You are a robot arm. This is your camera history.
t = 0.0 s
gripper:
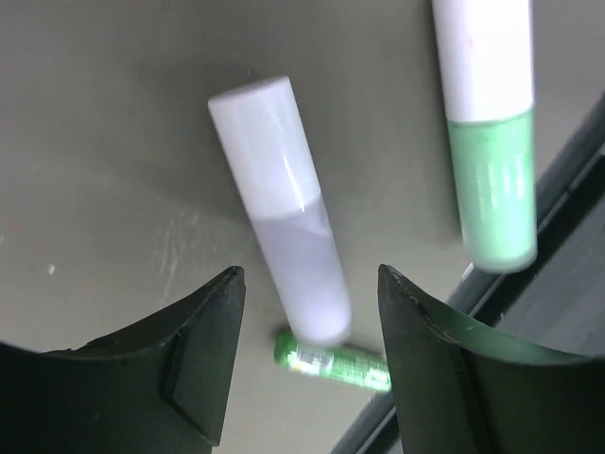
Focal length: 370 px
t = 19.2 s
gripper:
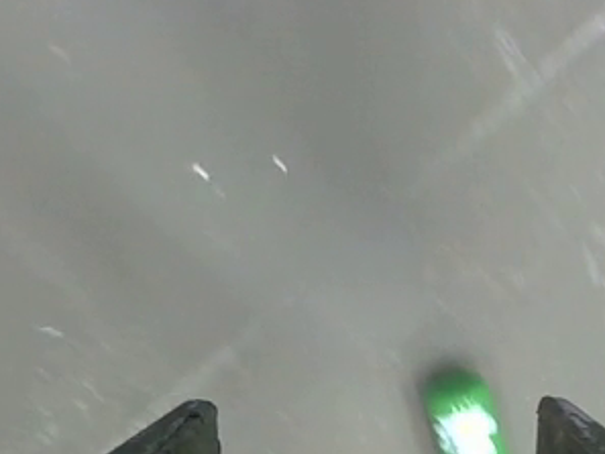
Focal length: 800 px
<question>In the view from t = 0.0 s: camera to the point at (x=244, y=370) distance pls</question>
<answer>8.3 inches.</answer>
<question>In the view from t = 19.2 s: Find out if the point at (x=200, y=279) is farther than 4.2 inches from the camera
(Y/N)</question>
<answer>Y.</answer>
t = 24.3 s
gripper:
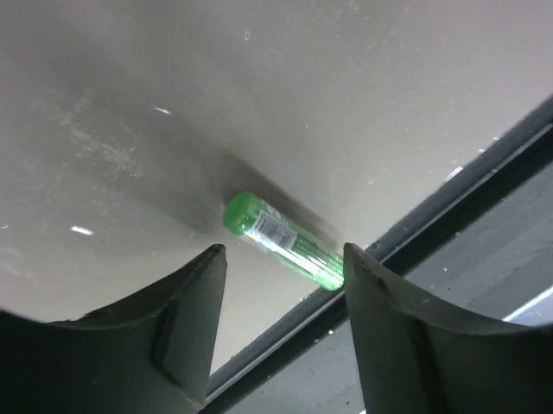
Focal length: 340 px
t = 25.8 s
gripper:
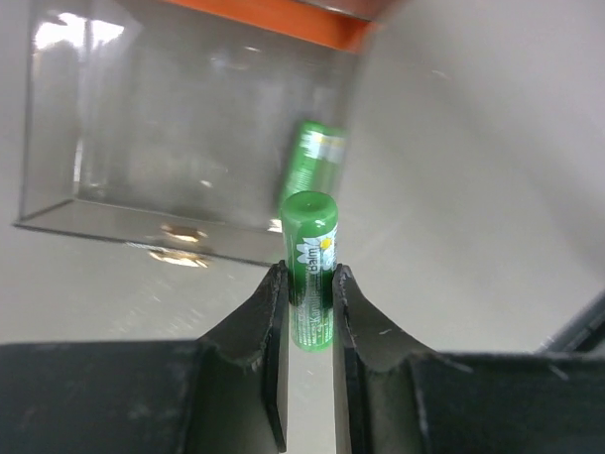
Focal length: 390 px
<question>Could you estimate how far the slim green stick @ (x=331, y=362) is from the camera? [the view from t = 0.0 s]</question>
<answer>7.7 inches.</answer>
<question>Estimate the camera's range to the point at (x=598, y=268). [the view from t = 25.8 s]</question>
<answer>12.8 inches.</answer>
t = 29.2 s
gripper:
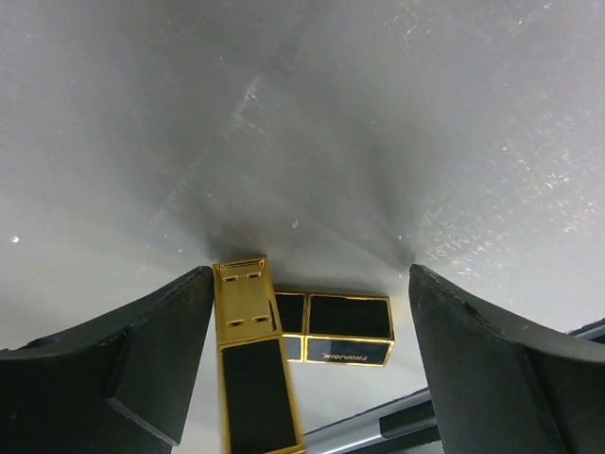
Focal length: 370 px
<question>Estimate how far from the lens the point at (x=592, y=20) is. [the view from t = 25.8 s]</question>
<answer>10.9 inches.</answer>
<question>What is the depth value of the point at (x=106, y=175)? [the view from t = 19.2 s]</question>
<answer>8.6 inches.</answer>
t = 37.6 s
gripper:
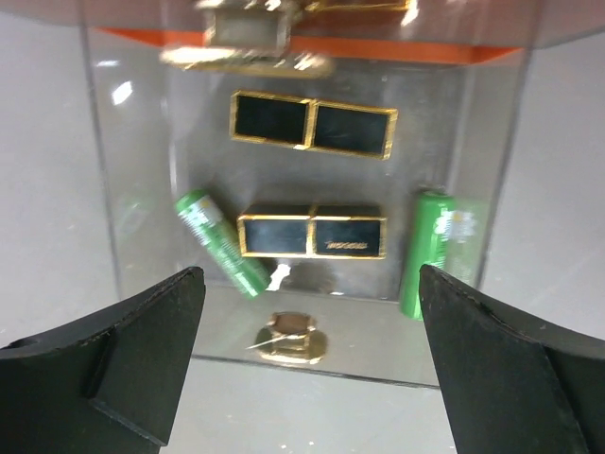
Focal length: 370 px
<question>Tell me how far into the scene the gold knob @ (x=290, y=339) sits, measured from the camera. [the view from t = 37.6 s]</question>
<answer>7.5 inches.</answer>
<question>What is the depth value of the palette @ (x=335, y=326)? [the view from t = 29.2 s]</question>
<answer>6.1 inches.</answer>
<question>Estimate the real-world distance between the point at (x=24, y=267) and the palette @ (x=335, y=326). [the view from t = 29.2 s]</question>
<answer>5.7 inches.</answer>
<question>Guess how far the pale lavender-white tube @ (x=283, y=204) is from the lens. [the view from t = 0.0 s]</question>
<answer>5.4 inches.</answer>
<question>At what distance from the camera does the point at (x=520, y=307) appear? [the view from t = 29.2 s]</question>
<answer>6.6 inches.</answer>
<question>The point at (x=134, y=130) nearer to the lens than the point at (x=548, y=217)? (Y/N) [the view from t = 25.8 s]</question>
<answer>Y.</answer>
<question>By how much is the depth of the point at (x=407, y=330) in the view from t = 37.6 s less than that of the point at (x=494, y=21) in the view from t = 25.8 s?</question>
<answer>1.6 inches.</answer>
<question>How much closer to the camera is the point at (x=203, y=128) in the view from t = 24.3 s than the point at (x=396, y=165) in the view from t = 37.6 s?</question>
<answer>2.9 inches.</answer>
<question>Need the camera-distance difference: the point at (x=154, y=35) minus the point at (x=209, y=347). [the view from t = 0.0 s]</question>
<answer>1.2 inches.</answer>
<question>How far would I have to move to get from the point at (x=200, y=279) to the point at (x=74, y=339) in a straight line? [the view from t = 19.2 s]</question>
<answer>1.5 inches.</answer>
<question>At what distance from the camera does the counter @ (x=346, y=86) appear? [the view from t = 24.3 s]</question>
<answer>5.0 inches.</answer>
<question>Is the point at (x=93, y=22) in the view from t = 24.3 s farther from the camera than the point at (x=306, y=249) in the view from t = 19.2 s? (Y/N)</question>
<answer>N.</answer>
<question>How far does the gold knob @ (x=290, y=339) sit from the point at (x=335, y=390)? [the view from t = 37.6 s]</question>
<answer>3.2 inches.</answer>
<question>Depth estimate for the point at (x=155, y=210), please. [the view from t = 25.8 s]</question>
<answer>10.6 inches.</answer>
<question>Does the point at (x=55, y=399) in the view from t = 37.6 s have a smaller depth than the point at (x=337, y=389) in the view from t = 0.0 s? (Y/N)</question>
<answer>Y.</answer>
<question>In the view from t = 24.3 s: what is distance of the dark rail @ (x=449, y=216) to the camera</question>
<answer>7.8 inches.</answer>
